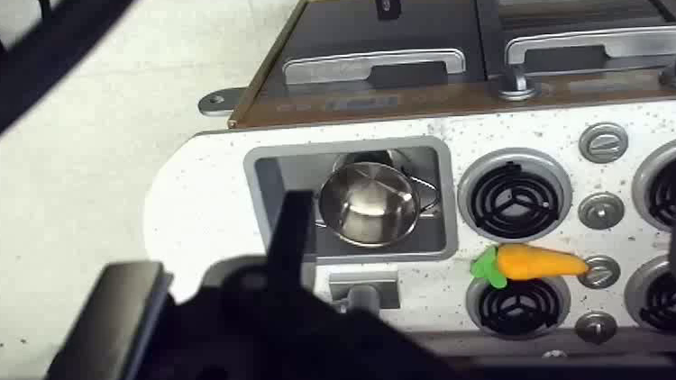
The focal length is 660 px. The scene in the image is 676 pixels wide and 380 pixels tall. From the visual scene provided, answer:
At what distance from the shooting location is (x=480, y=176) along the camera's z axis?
0.78m

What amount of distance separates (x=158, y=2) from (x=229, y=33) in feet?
0.51

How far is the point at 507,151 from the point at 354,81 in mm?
233

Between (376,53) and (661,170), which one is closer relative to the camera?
(661,170)

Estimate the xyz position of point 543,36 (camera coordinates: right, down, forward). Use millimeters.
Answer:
(268, -200, 832)

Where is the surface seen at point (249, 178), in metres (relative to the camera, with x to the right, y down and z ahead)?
(-0.112, -0.015, 0.851)

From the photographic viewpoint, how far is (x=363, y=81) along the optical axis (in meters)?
0.87

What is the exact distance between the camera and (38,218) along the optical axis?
1.73 metres

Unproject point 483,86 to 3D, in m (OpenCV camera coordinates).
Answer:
(0.180, -0.128, 0.799)

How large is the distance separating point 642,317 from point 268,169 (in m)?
0.53

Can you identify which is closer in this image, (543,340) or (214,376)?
(214,376)

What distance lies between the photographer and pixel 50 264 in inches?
71.54

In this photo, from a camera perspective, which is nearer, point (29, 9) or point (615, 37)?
point (615, 37)

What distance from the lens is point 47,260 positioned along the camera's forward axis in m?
1.81

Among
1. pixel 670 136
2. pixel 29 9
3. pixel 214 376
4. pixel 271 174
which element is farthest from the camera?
pixel 29 9

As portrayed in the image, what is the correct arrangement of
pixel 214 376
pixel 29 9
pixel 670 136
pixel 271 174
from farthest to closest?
pixel 29 9 → pixel 271 174 → pixel 670 136 → pixel 214 376

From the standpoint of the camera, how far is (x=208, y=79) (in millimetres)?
1452

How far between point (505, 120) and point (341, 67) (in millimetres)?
253

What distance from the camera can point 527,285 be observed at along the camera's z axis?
861mm

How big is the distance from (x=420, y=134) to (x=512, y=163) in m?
0.11

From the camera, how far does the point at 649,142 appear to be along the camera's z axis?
28.73 inches

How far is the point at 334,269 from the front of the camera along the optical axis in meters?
0.91

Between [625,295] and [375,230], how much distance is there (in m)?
0.34
